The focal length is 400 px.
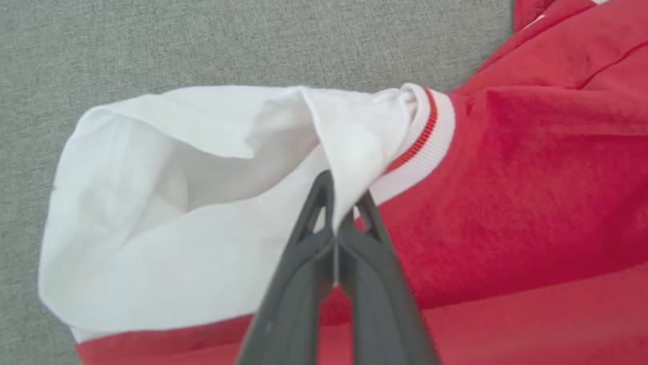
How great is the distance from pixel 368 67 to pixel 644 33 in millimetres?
106

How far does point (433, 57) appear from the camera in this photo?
0.177 metres

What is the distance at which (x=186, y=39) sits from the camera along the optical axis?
17.3 centimetres

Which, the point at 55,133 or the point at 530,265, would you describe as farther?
the point at 55,133

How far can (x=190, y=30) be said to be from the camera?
6.84 inches

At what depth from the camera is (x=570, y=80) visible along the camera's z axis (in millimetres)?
140

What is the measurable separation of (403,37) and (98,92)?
0.452ft

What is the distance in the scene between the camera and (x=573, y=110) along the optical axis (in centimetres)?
12.7

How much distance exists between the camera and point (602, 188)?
138 mm

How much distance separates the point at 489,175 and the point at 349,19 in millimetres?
96

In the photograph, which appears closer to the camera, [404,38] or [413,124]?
[413,124]

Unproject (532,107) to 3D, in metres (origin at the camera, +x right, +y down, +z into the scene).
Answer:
(0.070, -0.025, 0.129)

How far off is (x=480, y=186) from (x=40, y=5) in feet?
0.686

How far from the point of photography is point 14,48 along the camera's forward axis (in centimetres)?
17.0

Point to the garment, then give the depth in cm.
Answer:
(625, 168), 13.5 cm

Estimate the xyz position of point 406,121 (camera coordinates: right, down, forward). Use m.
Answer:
(0.023, -0.017, 0.109)

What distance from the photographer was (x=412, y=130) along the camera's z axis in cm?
11.0

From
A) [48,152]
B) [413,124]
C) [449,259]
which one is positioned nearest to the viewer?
[413,124]
